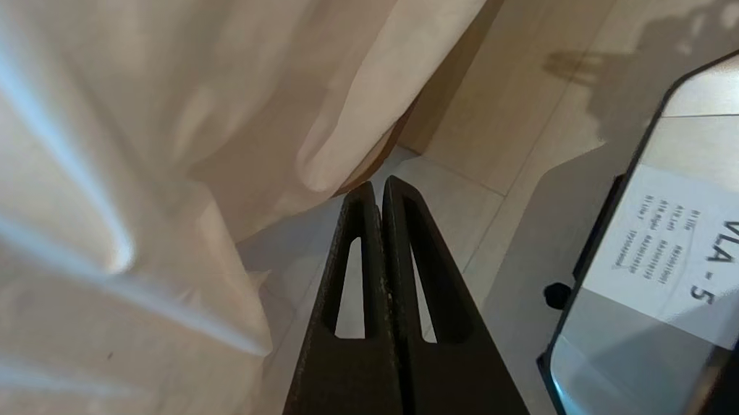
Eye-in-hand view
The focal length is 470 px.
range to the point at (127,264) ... 165 millimeters
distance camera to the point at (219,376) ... 270 millimeters
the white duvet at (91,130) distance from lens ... 135 millimeters
